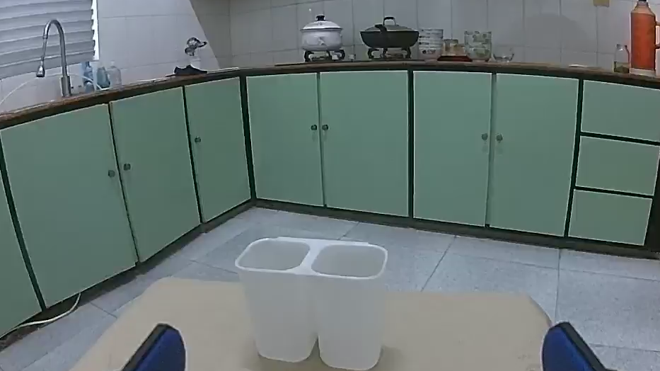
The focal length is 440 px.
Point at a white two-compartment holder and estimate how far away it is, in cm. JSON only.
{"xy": [309, 289], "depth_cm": 42.2}
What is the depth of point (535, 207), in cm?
178.7
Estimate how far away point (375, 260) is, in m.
0.455
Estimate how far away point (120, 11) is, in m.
1.910
